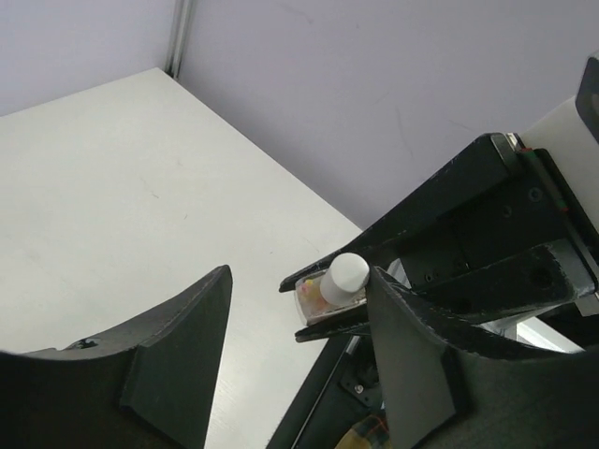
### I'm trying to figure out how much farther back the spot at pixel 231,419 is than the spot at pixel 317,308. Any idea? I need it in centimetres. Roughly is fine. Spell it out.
Thirty-five centimetres.

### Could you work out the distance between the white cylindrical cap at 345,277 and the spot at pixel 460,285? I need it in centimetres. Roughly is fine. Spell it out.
Five centimetres.

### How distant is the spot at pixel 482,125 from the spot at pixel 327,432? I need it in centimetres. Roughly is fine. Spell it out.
Fifty-nine centimetres.

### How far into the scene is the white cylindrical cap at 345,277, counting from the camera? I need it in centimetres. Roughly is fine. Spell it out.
Fifteen centimetres.

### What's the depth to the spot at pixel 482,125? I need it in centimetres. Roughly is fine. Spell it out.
Sixty-seven centimetres.

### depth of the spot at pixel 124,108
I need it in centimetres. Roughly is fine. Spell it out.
Seventy-six centimetres.

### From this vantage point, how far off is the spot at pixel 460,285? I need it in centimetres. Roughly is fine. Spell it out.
Sixteen centimetres.

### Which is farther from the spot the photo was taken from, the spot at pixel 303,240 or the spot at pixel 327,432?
The spot at pixel 303,240.

